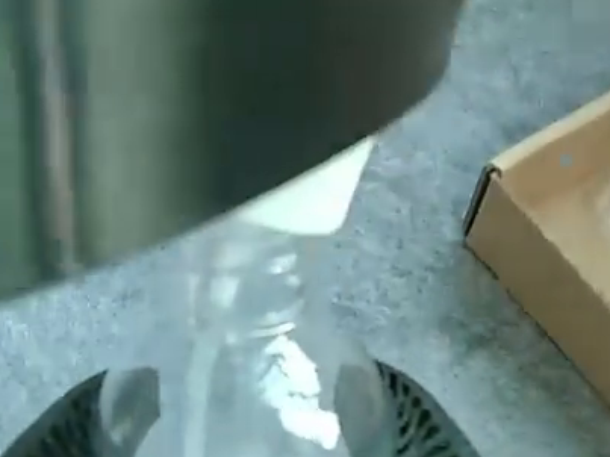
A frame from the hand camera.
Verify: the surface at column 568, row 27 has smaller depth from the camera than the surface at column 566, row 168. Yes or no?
No

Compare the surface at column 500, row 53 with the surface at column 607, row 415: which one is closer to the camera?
surface at column 607, row 415

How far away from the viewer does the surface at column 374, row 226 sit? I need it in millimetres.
250

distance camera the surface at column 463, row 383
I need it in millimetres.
217

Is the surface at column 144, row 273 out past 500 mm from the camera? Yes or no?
No

